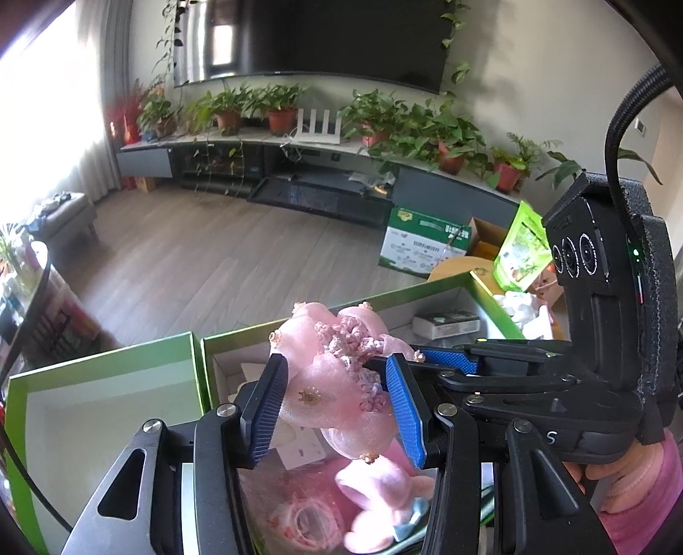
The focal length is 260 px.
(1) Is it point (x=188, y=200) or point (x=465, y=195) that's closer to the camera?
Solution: point (x=465, y=195)
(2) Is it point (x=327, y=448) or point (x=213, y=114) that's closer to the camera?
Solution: point (x=327, y=448)
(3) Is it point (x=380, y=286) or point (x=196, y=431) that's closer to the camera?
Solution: point (x=196, y=431)
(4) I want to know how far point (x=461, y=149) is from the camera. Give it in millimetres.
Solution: 858 millimetres
